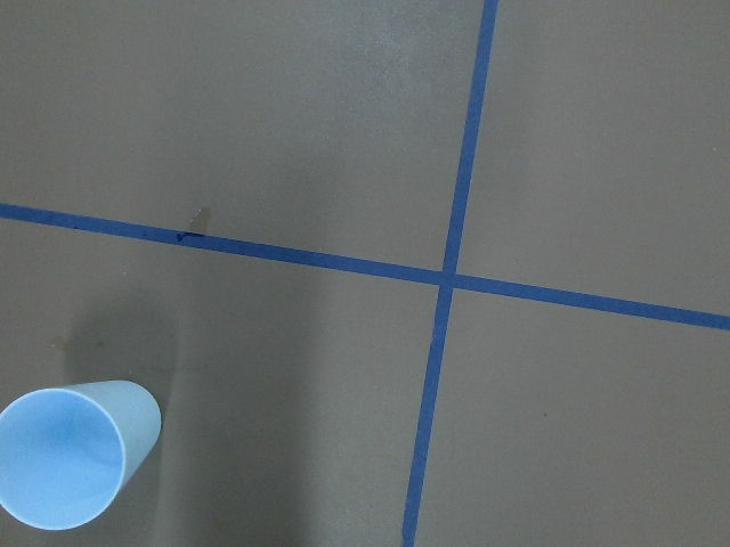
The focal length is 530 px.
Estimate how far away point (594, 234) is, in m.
0.379
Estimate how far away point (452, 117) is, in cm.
37.8
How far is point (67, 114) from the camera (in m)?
0.371
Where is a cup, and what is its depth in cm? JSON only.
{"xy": [74, 441], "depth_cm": 35.2}
